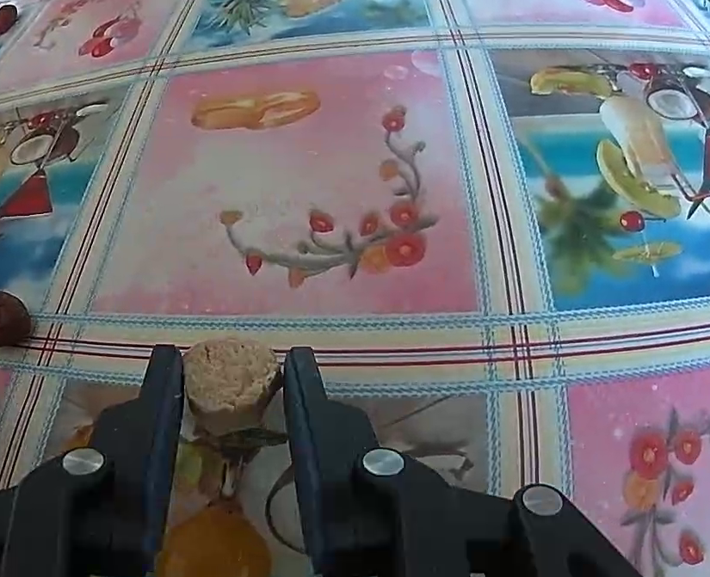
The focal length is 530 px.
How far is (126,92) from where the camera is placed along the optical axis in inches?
8.76

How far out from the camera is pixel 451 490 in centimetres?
7.7

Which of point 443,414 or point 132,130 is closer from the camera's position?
point 443,414

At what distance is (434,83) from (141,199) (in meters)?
0.124

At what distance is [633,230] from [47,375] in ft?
0.633

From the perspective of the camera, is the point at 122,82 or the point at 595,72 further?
the point at 122,82

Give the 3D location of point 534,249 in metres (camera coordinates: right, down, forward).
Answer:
(0.056, -0.010, 0.157)

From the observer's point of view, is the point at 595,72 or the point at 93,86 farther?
the point at 93,86

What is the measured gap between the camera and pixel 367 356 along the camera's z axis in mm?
143

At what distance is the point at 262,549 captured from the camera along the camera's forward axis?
0.383 feet

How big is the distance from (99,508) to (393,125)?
0.536 ft

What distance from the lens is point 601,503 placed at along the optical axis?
4.52 inches

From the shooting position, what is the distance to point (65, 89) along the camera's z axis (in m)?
0.234

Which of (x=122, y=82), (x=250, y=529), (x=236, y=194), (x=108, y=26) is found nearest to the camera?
(x=250, y=529)

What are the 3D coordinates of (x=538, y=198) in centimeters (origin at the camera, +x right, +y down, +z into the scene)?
(6.2, -2.8, 16.7)

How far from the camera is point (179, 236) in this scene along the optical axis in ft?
0.565

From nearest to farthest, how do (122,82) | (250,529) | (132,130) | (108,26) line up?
(250,529)
(132,130)
(122,82)
(108,26)

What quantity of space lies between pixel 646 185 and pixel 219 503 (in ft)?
0.548

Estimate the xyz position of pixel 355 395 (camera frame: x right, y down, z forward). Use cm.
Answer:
(0.1, 2.8, 13.8)

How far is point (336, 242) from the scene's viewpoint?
165mm

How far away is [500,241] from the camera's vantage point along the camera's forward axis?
159 mm

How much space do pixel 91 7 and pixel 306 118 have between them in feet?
0.728

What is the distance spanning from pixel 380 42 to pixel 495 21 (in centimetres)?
5.9
